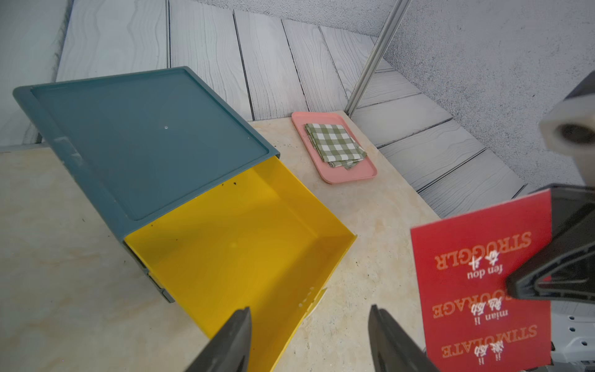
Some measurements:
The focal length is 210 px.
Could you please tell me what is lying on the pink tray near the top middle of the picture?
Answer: It is a folded green and white checked cloth.
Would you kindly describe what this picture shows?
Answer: An open box with a yellow interior and a dark teal lid sits on a pale surface near a pink tray, while a red item with white lettering is by a dark gripper on the right.
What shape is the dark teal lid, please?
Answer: The lid is rectangular.
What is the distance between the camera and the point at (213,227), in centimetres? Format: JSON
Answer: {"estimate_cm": 26.3}
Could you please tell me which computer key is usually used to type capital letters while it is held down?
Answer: The Shift key
